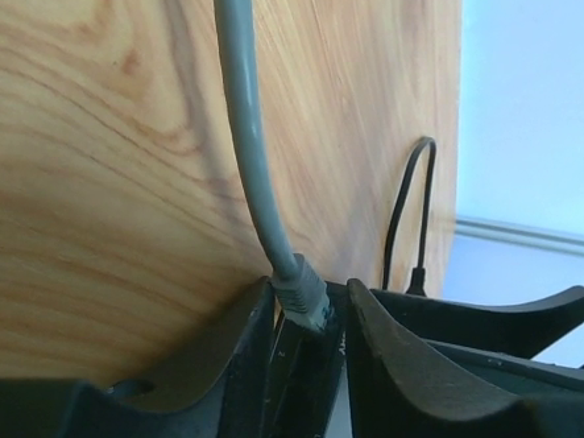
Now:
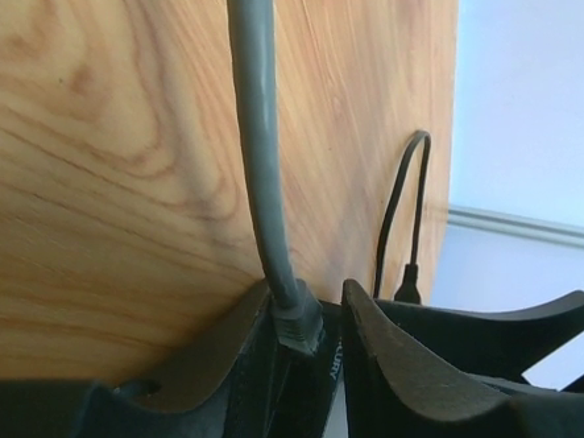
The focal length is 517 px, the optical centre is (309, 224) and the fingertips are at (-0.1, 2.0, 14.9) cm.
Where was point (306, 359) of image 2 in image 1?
[315, 336]
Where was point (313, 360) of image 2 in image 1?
[321, 338]
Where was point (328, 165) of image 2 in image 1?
[338, 161]
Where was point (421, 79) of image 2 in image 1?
[425, 86]
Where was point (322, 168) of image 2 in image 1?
[332, 163]
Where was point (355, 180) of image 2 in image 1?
[362, 178]
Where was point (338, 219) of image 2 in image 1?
[346, 214]
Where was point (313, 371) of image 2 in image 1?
[322, 349]
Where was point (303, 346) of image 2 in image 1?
[307, 319]
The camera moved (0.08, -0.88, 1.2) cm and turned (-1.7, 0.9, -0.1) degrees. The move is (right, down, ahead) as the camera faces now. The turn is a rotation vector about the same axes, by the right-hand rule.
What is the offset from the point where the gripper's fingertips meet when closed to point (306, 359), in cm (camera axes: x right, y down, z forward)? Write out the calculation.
Same point in image 1: (315, 336)
Lens distortion: small
With the camera's turn undone = (315, 336) rotated by (1.7, -0.9, 0.1) degrees = (307, 320)
Shift in y = 320 - 359 = -39 px
Pixels from centre = 320 - 224 = 96 px
Depth = (focal length * move down - pixels from centre * move ahead) / shift = (517 * (-0.88) - 96 * 1.2) / (-39) = (-454.96 - 115.2) / (-39) = -570.16 / (-39) = 14.6 cm
Right of the camera = (x - centre x) * depth / focal length = (306 - 309) * 14.6 / 517 = -0.1 cm
Down from the camera = (y - centre y) * depth / focal length = (359 - 224) * 14.6 / 517 = 3.8 cm
Offset = (right, down, depth) - fingertips = (-0.1, 3.8, 14.6) - (-0.1, 2.0, 14.9) = (0.0, 1.8, -0.3) cm
If I closed now, would that point be between the fingertips? yes
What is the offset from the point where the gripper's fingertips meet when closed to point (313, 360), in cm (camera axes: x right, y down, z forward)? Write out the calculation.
Same point in image 1: (321, 338)
Lens distortion: small
With the camera's turn undone = (321, 338) rotated by (1.7, -0.9, 0.1) degrees = (313, 322)
Shift in y = 322 - 360 = -38 px
Pixels from centre = 322 - 224 = 98 px
Depth = (focal length * move down - pixels from centre * move ahead) / shift = (517 * (-0.88) - 98 * 1.2) / (-38) = (-454.96 - 117.6) / (-38) = -572.56 / (-38) = 15.1 cm
Right of the camera = (x - centre x) * depth / focal length = (313 - 309) * 15.1 / 517 = 0.1 cm
Down from the camera = (y - centre y) * depth / focal length = (360 - 224) * 15.1 / 517 = 4.0 cm
Offset = (right, down, depth) - fingertips = (0.1, 4.0, 15.1) - (-0.1, 2.0, 14.9) = (0.2, 2.0, 0.2) cm
If I closed now, would that point be between the fingertips? maybe
